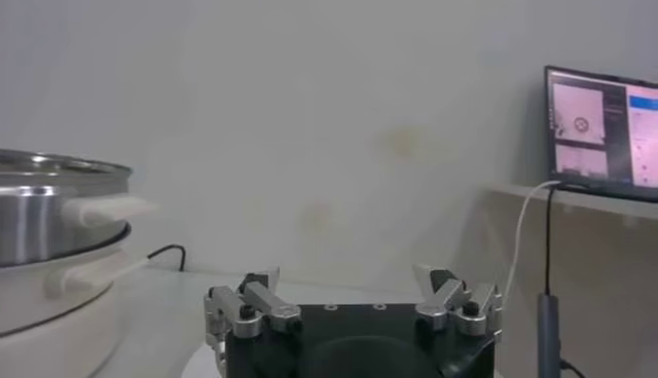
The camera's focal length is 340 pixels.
Checking: how far is the lit screen at (602, 128) from my camera right now?
658 millimeters
With pixel (315, 362) as zero, what's the depth of pixel (476, 79)?
557 millimeters
the steamer at (56, 222) further than 640 millimeters from cam
nope
How far from the camera would you say pixel (76, 345) is?
320 millimeters
Please tell me the depth of pixel (280, 67) as seen from the camera.
666 millimeters
Distance of pixel (275, 167) from the lens?
680 millimeters
